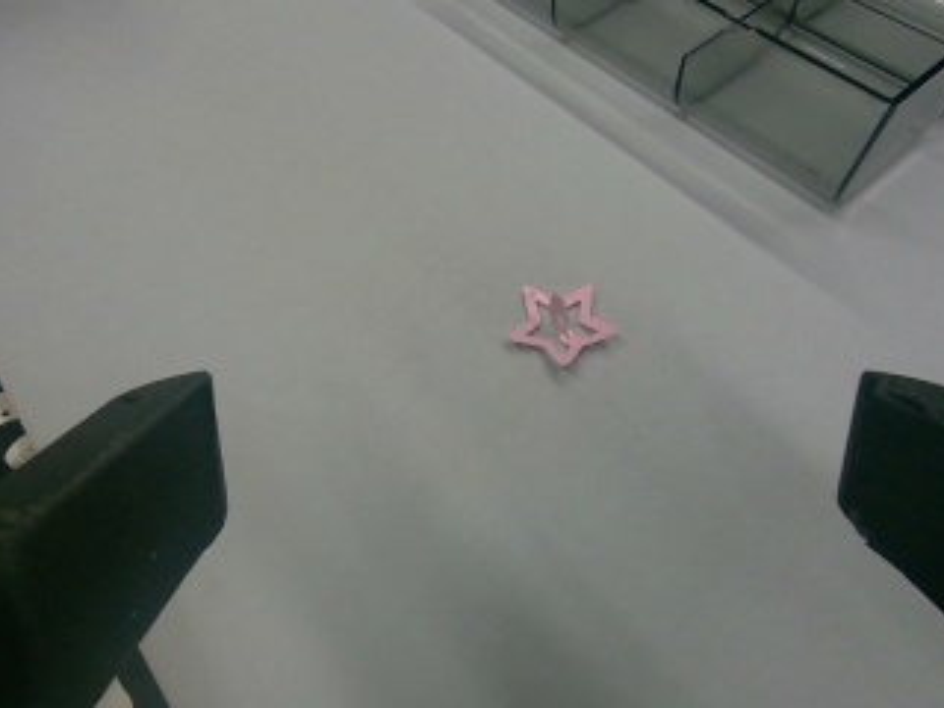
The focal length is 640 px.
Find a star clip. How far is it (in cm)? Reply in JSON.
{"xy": [582, 334], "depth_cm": 18.0}
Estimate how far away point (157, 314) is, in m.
0.194
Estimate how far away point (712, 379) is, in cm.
17.1
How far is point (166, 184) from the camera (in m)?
0.221
